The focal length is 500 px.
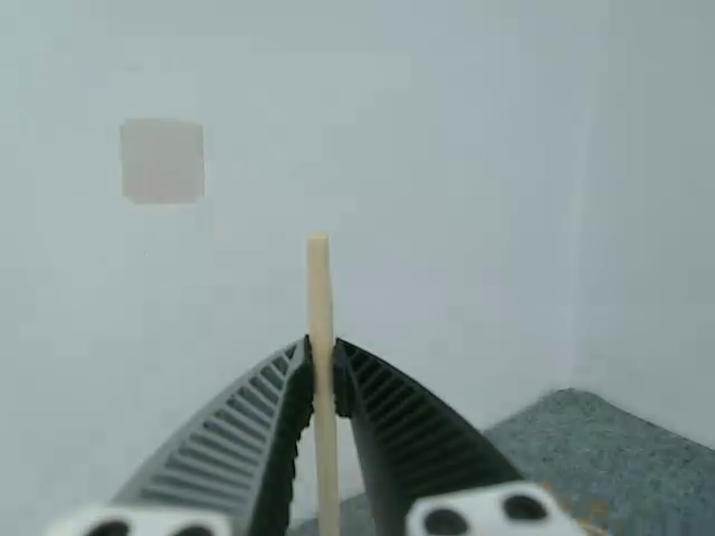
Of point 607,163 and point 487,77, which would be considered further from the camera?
point 607,163

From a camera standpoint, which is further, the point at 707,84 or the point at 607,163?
the point at 607,163

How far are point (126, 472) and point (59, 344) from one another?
11.9cm

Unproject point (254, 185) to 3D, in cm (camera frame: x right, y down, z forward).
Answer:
(-8.2, -6.7, 40.9)

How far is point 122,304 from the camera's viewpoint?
36.9cm

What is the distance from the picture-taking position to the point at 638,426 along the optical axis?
0.65m

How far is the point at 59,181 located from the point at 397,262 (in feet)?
1.00

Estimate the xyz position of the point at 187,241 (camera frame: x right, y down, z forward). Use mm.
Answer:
(-129, -20, 387)

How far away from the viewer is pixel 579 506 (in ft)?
1.71

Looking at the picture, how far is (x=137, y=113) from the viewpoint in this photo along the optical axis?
13.72 inches

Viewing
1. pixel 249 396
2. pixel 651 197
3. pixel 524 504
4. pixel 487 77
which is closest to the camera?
pixel 524 504

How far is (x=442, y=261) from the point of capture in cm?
55.4

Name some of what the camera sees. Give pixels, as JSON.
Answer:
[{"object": "chopstick", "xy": [320, 279]}]

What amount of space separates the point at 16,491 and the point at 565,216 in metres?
0.65

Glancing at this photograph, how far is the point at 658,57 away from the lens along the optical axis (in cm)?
57.1

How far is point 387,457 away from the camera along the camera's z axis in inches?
3.56

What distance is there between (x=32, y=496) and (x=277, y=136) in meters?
0.32

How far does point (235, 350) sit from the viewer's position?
42.8 centimetres
